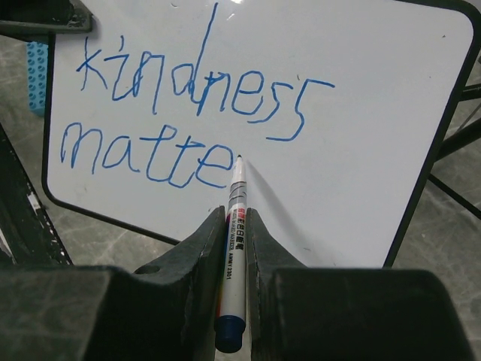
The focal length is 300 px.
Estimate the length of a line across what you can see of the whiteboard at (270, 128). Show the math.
Physical size ≈ 29.7 cm
Opposite edges: (47, 117), (441, 137)
Apparent size = √((441 − 47)² + (137 − 117)²) = 395 px
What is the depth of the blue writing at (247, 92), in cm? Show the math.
Physical size ≈ 1.7 cm
Opposite edges: (235, 92), (260, 93)
Apparent size = √((260 − 235)² + (93 − 92)²) = 25 px
Depth = focal length × physical size / apparent size = 300 × 1.7 / 25 = 20.4 cm
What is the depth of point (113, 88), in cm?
22.7
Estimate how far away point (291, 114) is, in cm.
20.1
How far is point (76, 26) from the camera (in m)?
0.217
